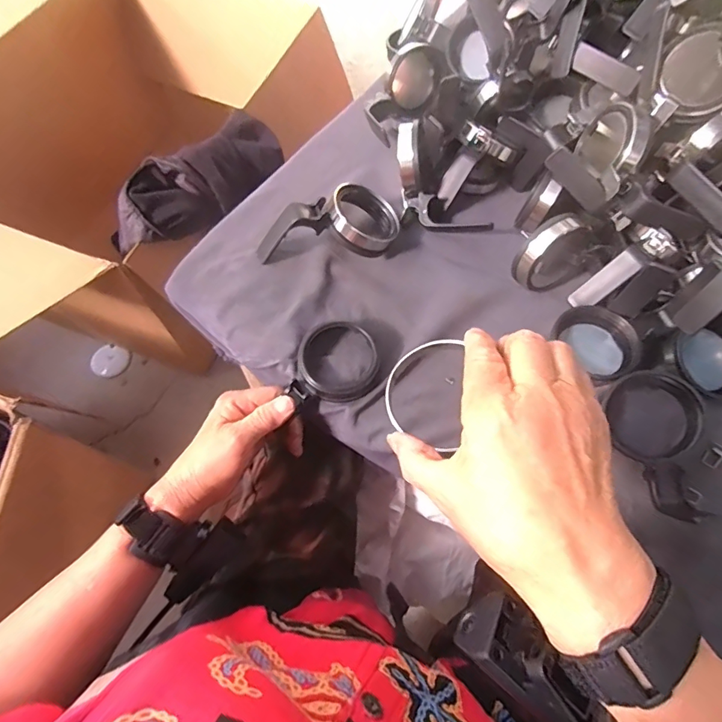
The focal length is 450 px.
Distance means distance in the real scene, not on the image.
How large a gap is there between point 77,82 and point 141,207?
0.617 meters

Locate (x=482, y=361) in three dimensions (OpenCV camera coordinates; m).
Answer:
(0.061, 0.000, 0.228)

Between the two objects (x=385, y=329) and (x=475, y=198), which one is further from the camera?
(x=475, y=198)

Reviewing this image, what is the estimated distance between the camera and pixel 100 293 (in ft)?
1.995

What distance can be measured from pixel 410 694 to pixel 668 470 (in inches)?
9.53

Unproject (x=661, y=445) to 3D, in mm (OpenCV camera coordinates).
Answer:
(238, 67, 357)

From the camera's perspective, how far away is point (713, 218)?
36.0 cm

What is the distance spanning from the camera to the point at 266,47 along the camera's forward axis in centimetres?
127.1

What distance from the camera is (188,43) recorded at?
3.629 feet

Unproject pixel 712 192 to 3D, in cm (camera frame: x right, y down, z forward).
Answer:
(28.1, -13.4, 35.9)

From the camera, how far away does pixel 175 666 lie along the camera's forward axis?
242 mm

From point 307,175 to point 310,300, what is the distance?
0.528ft

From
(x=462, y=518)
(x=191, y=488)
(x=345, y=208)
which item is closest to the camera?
(x=462, y=518)

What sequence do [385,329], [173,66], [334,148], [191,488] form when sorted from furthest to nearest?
[173,66]
[334,148]
[385,329]
[191,488]

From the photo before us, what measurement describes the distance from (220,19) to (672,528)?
1417 millimetres

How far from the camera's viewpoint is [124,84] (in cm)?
102.7

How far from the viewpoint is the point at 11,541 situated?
18.59 inches

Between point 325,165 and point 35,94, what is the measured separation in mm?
743

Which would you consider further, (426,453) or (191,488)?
(191,488)

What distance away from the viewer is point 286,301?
420mm

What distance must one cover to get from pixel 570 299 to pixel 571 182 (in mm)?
103

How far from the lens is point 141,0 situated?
968mm

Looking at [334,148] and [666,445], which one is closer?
[666,445]
